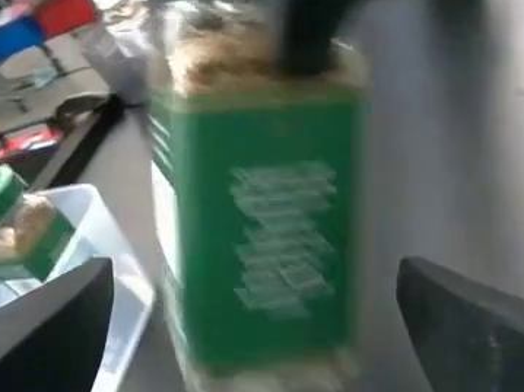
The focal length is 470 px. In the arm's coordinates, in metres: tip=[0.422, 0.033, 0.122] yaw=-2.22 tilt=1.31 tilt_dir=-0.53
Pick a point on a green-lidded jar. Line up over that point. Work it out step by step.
Green-lidded jar: at (10, 220)
Spot straight below the gripper: (258, 275)
Gap right in the image: about -0.149 m
Gap up in the image: about 0.124 m
Image right, in the arm's axes = (cos(yaw), sin(yaw)) = (cos(-2.22), sin(-2.22)) = (-0.605, -0.797)
Image up, in the arm's axes = (-sin(yaw), cos(yaw)) = (0.797, -0.605)
Move = gap right * image right + gap up * image up = -0.149 * (-0.605, -0.797) + 0.124 * (0.797, -0.605) = (0.189, 0.044) m
Goal = tip + move = (0.422, 0.033) + (0.189, 0.044) = (0.611, 0.077) m
Distance to move = sqrt(0.189^2 + 0.044^2) = 0.194 m
Lined up before the move (within 0.02 m)? 0.194 >= 0.02, so no
